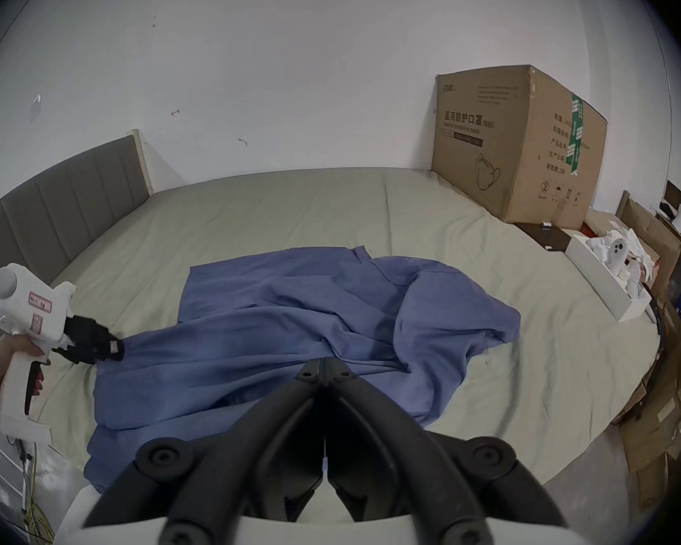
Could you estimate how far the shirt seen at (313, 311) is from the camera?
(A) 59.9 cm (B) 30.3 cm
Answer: B
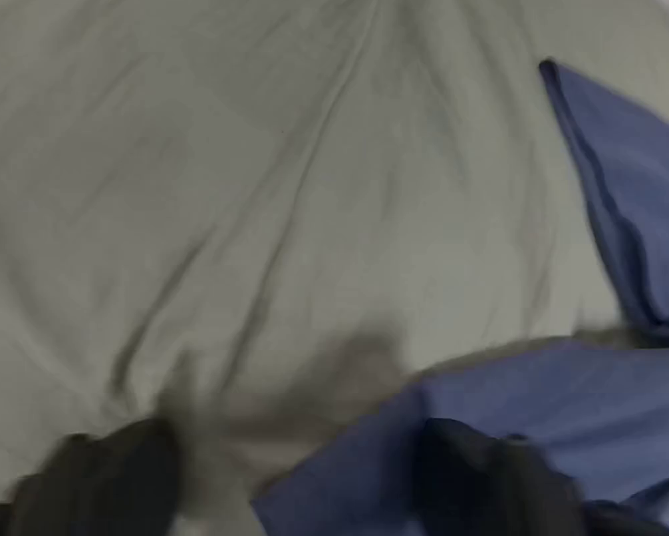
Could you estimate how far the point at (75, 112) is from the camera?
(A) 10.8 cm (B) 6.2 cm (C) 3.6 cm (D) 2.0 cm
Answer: A
